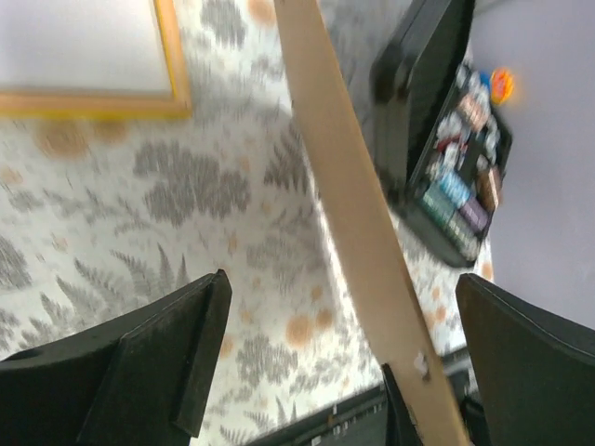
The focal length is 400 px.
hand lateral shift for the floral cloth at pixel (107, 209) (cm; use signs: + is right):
-23
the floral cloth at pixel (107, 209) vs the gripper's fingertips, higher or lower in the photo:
higher
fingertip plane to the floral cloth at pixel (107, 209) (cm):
17
